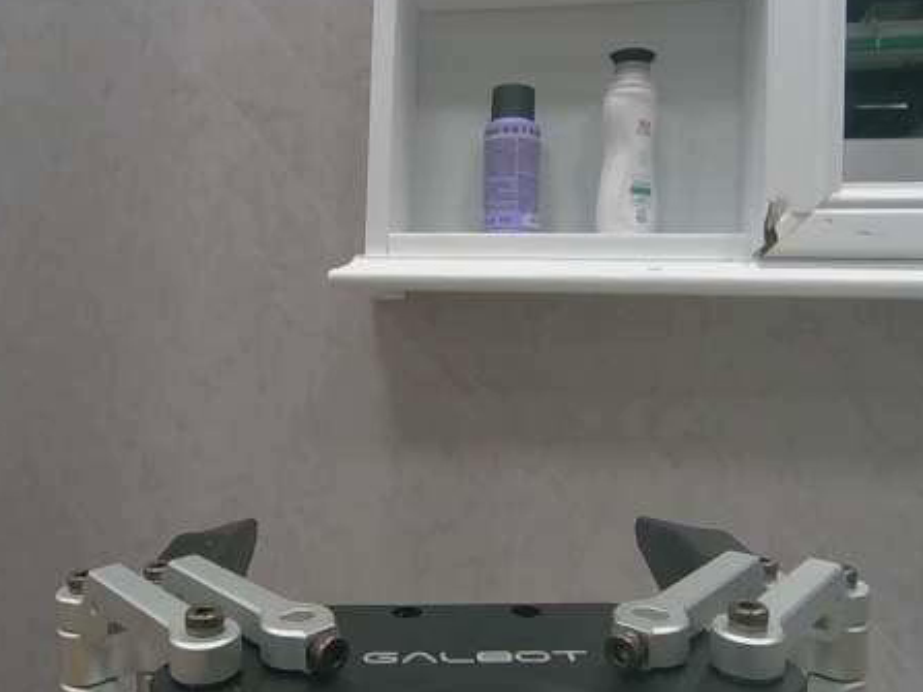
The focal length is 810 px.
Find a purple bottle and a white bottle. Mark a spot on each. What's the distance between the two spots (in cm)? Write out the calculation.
Purple bottle: at (511, 131), depth ≈ 61.3 cm
White bottle: at (624, 207), depth ≈ 60.0 cm
Gap in the image plane ≈ 10.3 cm
Depth gap = 61.3 − 60.0 = 1.3 cm
Distance = √(gap in the image plane² + depth gap²) = √(10.3² + 1.3²) = 10.4 cm
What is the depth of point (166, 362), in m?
0.740
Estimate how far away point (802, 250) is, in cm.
52.5
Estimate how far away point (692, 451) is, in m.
0.642
